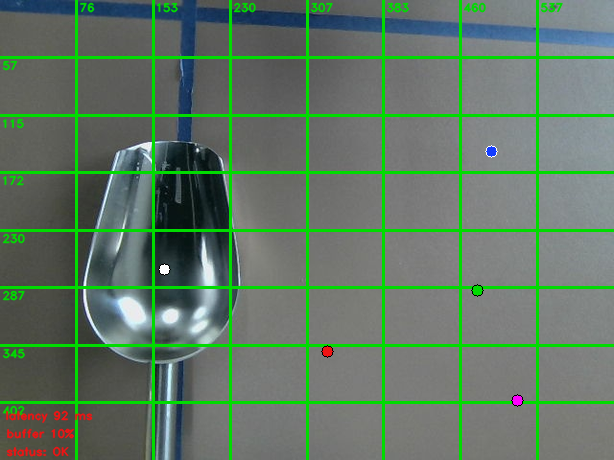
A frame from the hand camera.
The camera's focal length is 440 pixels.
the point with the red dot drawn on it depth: 33.5 cm
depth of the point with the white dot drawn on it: 29.6 cm
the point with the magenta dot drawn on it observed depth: 34.3 cm
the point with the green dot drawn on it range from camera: 33.6 cm
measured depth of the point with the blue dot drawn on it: 32.9 cm
